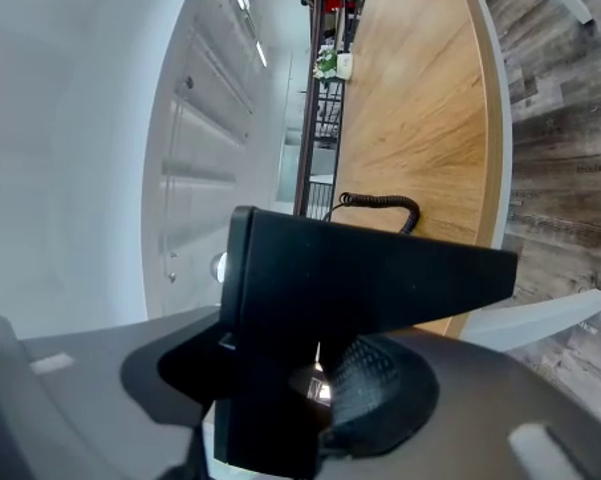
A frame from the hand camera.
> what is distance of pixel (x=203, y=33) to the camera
Around 241 cm
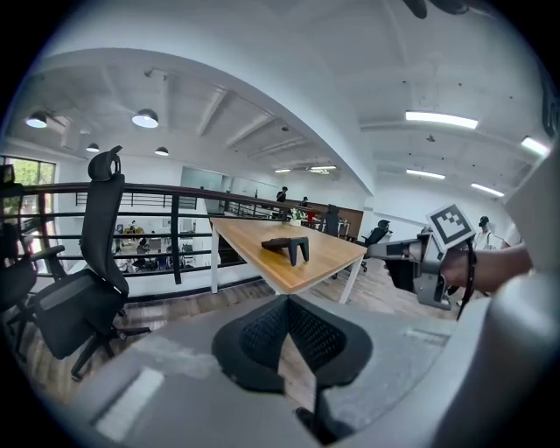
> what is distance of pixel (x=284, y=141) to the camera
Around 453 cm
